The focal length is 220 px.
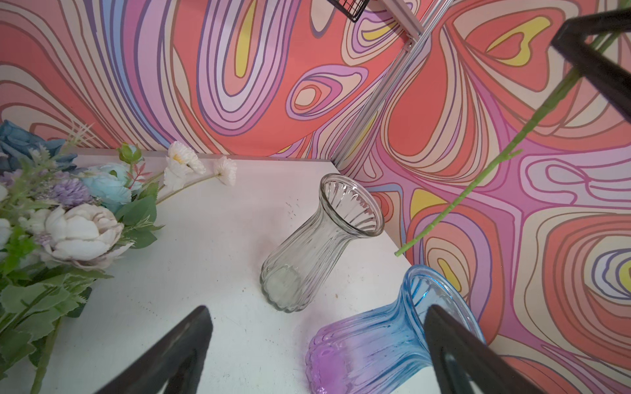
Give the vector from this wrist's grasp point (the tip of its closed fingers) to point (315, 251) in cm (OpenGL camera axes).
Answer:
(-0.2, -2.2, -20.6)

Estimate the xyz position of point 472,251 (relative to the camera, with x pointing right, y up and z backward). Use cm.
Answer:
(41.7, -14.7, -59.6)

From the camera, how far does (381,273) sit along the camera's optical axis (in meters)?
0.561

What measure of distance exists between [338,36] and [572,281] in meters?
0.731

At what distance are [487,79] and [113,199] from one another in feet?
2.573

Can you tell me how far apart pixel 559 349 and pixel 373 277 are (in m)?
0.431

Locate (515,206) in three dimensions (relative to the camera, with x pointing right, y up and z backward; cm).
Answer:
(47.4, -2.8, -52.9)

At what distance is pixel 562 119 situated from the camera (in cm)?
46.7

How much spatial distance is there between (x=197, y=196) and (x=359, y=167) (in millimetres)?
571

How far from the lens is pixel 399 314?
0.217 meters

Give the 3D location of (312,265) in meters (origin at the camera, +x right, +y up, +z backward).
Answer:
(-0.008, -0.094, -0.311)

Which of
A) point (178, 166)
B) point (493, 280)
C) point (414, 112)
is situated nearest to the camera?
point (178, 166)

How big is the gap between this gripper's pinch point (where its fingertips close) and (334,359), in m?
0.252

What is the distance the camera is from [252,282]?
1.221ft

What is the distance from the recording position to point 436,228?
0.655 meters

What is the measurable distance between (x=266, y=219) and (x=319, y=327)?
224 millimetres

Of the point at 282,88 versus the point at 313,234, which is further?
the point at 282,88

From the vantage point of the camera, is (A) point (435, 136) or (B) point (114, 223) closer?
(B) point (114, 223)

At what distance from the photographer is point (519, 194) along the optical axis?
522 millimetres

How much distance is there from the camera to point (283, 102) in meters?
0.579

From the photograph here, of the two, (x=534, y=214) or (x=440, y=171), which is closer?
(x=534, y=214)

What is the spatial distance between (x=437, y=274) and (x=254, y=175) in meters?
0.446

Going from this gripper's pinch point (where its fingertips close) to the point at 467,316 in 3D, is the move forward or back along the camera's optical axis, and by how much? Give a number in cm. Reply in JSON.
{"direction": "forward", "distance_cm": 14.3}

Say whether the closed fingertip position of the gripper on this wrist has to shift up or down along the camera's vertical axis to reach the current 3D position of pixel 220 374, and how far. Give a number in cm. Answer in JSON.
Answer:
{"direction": "down", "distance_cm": 16.0}

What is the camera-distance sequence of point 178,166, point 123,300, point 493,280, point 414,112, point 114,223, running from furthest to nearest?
point 414,112
point 493,280
point 178,166
point 123,300
point 114,223

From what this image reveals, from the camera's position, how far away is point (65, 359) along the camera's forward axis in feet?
0.727

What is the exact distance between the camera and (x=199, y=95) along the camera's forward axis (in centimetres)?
45.2
